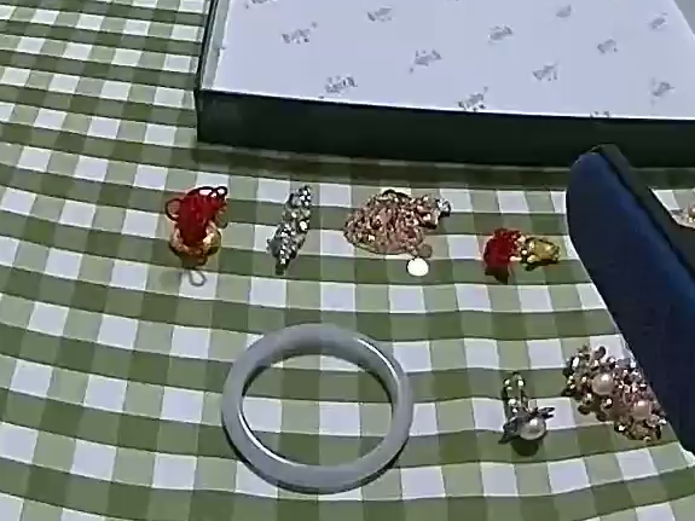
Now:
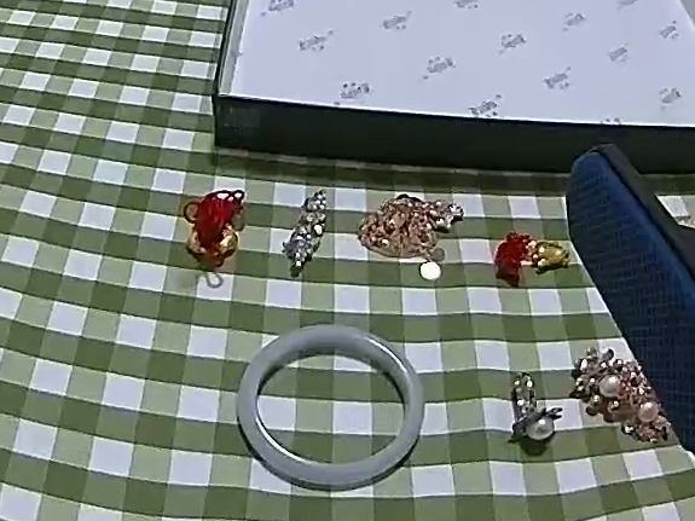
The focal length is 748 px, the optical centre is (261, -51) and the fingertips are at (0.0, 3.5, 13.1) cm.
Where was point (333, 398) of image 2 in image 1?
[319, 398]
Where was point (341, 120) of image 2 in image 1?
[327, 114]
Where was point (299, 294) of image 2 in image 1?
[284, 292]
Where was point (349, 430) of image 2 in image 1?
[337, 432]
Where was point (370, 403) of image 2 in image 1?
[358, 403]
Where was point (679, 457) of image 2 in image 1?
[674, 456]
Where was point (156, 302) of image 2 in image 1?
[138, 301]
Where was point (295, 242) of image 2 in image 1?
[279, 239]
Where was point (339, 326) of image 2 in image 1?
[325, 325]
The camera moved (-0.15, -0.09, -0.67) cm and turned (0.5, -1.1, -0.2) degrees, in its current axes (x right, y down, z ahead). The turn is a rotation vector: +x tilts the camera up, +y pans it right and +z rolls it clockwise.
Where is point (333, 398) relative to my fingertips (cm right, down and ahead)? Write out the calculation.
In image 1: (319, 398)
Lens distortion: large, but it mostly cancels out here
Corrected for the turn = (319, 398) rotated by (-0.5, 1.1, 0.2) degrees = (332, 408)
Parallax in y = 408 − 398 = 10 px
Pixels from centre = 408 − (-51) = 459 px
Depth = (focal length × move down − pixels from centre × move ahead) / parallax = (748 × (-0.09) − 459 × (-0.67)) / 10 = (-67.32 − (-307.53)) / 10 = 240.21 / 10 = 24.0 cm
Right of the camera ≈ 2.7 cm
Down from the camera ≈ 16.6 cm
From the fingertips = (right, down, depth) − fingertips = (2.7, 16.6, 24.0) − (0.0, 3.5, 13.1) = (2.7, 13.1, 10.9) cm
Is that point where the fingertips would close? no
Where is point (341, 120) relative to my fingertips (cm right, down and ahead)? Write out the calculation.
In image 1: (327, 114)
Lens distortion: small
Corrected for the turn = (327, 114) rotated by (-0.5, 1.1, 0.2) degrees = (341, 121)
Parallax in y = 121 − 120 = 1 px, too small to triangulate
Depth by eye ≈ 34.7 cm
Right of the camera ≈ 3.8 cm
Down from the camera ≈ 8.1 cm
From the fingertips = (right, down, depth) − fingertips = (3.8, 8.1, 34.7) − (0.0, 3.5, 13.1) = (3.8, 4.6, 21.6) cm
Is that point where the fingertips would close? no
